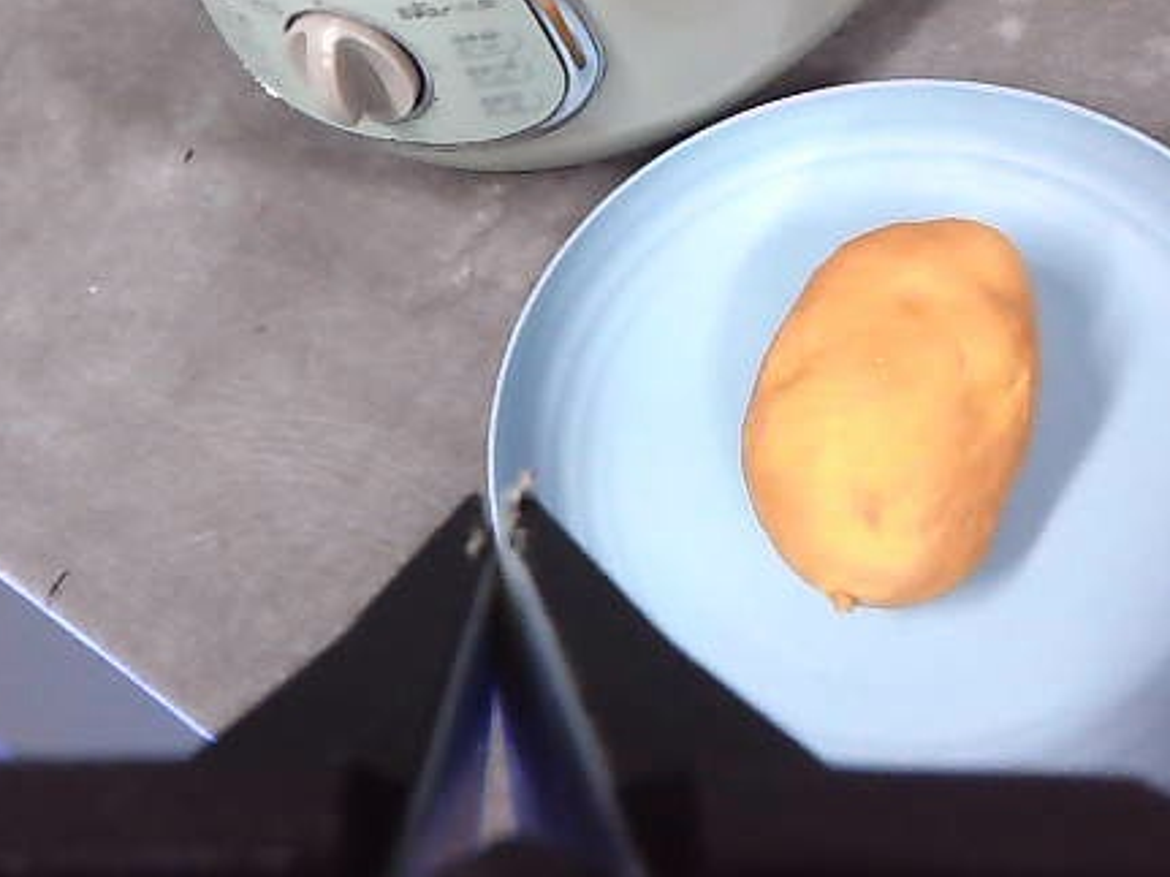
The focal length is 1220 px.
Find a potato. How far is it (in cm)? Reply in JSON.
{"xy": [897, 386], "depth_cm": 26.6}
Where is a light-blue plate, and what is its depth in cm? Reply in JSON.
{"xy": [1149, 604], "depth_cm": 28.2}
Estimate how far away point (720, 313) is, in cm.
35.1
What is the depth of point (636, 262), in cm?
36.0
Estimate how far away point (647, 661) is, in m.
0.094
